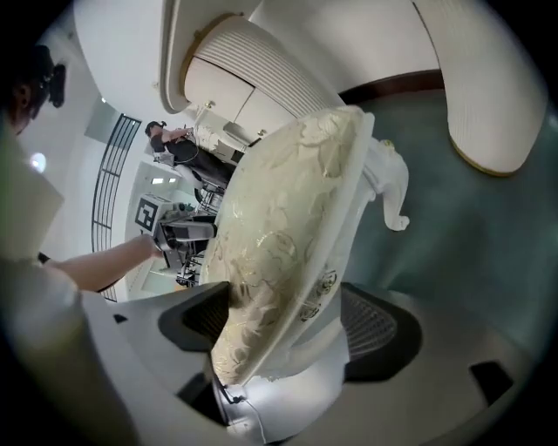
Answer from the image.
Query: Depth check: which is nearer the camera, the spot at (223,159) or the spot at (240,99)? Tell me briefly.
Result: The spot at (240,99) sits closer.
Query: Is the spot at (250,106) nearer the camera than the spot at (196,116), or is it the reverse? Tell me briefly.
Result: That's the spot at (250,106).
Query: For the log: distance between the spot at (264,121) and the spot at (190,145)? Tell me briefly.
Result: About 61 inches.
